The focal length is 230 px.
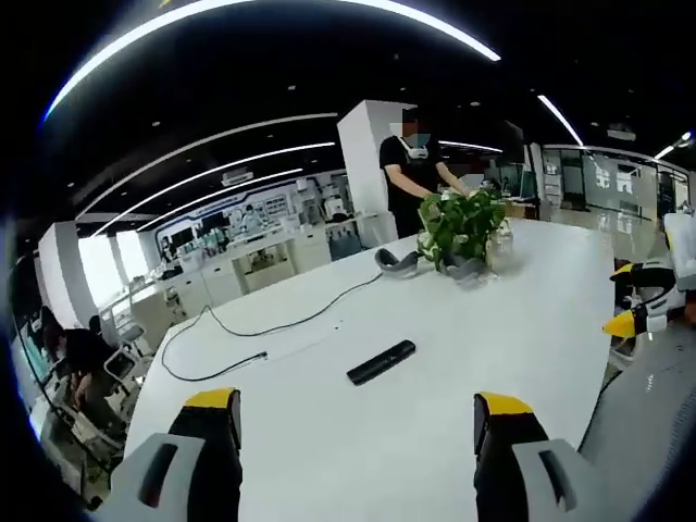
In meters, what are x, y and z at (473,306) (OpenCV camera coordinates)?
(0.295, 0.071, 0.539)

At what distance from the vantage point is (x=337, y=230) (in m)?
3.012

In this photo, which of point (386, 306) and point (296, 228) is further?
point (296, 228)

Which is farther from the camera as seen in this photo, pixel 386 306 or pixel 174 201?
pixel 174 201

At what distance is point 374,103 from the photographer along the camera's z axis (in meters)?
2.517

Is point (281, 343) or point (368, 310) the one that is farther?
point (368, 310)

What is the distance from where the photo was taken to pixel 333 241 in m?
3.012

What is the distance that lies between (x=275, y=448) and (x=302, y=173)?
16.741 ft

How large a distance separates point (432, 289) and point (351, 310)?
25.1cm

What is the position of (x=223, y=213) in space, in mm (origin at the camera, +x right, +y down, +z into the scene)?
(-2854, -1369, 4084)

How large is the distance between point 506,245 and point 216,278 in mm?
2495

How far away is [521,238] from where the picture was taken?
933 mm

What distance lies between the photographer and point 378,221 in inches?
118.01

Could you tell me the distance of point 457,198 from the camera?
72.3 cm

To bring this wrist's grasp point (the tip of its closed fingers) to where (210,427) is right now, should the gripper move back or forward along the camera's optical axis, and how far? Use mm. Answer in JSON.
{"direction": "back", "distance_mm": 64}

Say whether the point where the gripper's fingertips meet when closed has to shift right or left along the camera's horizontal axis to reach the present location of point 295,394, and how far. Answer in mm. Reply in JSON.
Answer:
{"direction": "left", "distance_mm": 121}

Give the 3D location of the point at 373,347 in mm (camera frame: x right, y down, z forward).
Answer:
(31, 150, 487)

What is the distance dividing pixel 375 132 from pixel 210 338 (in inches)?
119.95

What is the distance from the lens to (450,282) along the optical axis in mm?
693

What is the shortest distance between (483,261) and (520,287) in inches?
7.45

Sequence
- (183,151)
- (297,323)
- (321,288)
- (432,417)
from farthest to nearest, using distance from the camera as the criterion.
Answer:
(183,151)
(321,288)
(297,323)
(432,417)

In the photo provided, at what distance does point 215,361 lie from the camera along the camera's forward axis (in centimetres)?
52.5

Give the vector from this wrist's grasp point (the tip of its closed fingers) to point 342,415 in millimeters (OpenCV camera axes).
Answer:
(-26, 176, 206)

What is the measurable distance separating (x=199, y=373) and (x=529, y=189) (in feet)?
7.254

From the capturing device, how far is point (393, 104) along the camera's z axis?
2.603 meters

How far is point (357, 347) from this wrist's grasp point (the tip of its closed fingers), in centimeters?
38.8

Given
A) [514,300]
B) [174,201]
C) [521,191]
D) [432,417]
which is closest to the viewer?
[432,417]
